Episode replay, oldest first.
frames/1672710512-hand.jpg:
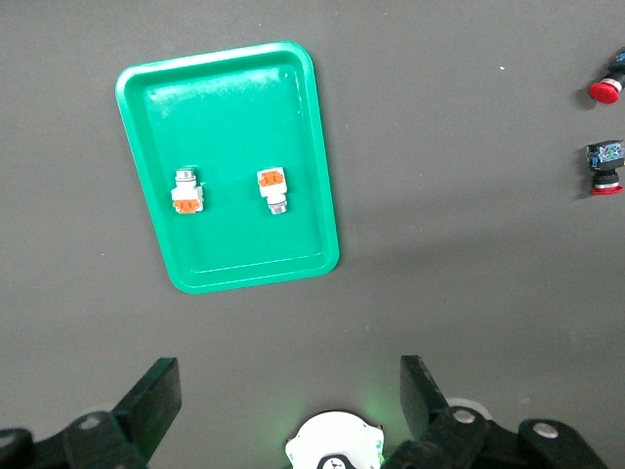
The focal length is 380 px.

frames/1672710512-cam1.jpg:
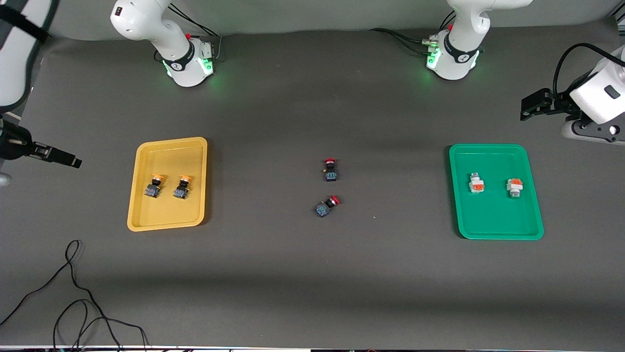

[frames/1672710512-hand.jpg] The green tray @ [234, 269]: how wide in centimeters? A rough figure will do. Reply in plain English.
I'd say 26 cm.

